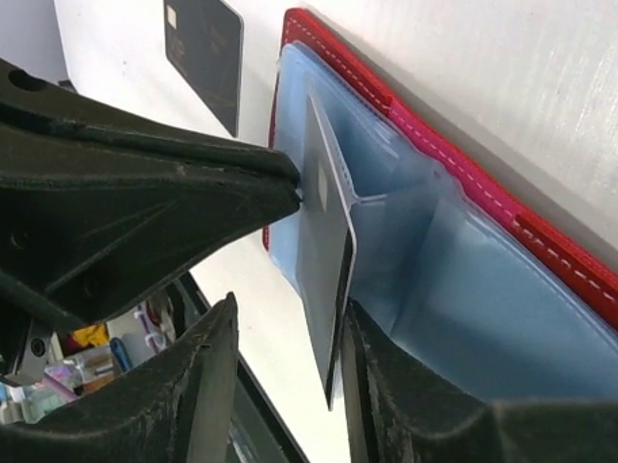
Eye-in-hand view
Q1. Quick one: depth of the point at (11, 150)?
A1. 12.8 cm

Q2. depth of the point at (416, 125)
A2. 12.7 cm

Q3. Which is farther from the spot the photo was taken from, the point at (610, 290) or the point at (58, 165)?
A3. the point at (58, 165)

Q4. Of the two, the point at (554, 387) and the point at (225, 160), which is closest to the camera?
A4. the point at (554, 387)

Q5. how far away is the point at (336, 15) from the camera in this shot
A5. 15.1 cm

